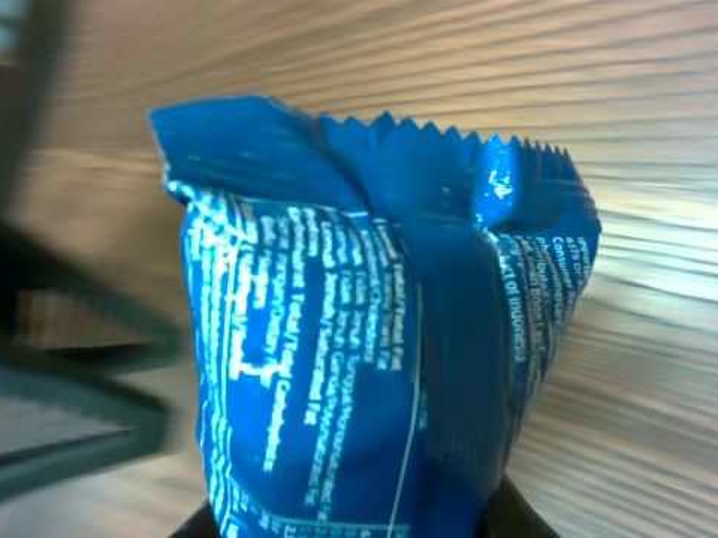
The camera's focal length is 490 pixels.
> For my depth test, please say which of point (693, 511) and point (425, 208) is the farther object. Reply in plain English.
Point (693, 511) is more distant.
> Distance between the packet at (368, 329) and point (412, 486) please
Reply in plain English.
Approximately 1.9 centimetres.
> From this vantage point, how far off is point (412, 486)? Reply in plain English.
It's 5.6 centimetres away.
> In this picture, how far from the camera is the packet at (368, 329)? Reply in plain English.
Roughly 5.4 centimetres from the viewpoint.
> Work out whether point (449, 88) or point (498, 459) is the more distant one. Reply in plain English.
Point (449, 88), I'd say.
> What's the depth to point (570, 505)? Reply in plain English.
16.1 centimetres.
